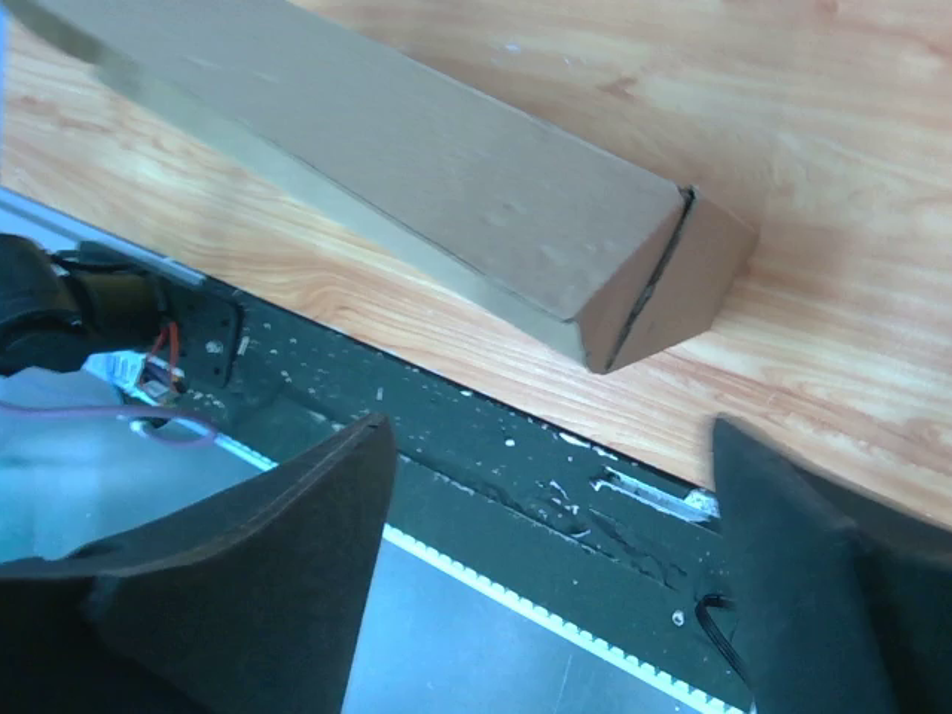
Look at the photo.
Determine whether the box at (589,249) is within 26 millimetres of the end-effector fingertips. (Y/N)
N.
